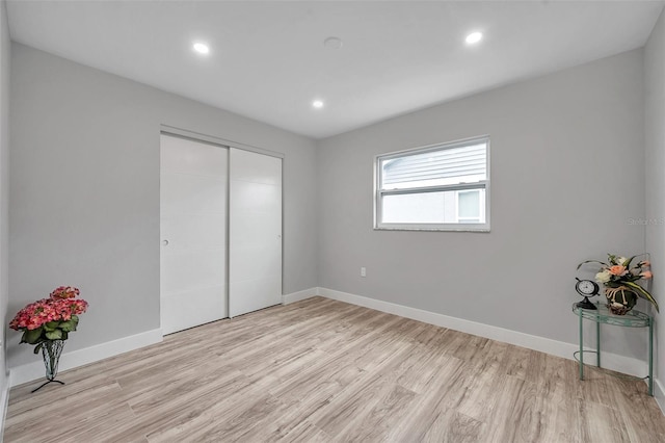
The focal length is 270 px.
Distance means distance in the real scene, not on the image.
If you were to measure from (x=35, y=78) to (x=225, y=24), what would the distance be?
1.61m

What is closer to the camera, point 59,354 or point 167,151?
point 59,354

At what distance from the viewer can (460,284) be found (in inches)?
117

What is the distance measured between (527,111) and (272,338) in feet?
10.9

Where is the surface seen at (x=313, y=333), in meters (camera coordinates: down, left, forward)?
(1.20, 0.21, 2.93)

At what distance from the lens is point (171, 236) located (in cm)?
289

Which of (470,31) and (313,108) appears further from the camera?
(313,108)

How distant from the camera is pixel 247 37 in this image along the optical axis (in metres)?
1.99

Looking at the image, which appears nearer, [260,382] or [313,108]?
[260,382]

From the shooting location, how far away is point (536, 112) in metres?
2.52

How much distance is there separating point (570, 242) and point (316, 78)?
271 cm

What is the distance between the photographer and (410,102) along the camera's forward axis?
121 inches

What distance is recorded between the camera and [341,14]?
5.81 feet

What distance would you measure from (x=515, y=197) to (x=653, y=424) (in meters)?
1.77

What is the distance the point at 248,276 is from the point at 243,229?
0.62 m

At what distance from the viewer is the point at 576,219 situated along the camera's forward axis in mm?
2342

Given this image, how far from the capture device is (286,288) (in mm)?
3982

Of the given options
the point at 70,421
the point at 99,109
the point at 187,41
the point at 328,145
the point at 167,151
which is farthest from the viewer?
the point at 328,145

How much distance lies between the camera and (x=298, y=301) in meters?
4.11

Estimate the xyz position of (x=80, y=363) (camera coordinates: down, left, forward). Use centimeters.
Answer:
(117, 209, 225)

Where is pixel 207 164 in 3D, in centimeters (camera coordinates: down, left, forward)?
(-66, 146, 318)

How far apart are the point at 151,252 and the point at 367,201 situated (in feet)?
8.59

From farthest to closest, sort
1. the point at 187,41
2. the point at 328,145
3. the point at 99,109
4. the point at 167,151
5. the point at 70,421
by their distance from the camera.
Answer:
the point at 328,145 → the point at 167,151 → the point at 99,109 → the point at 187,41 → the point at 70,421
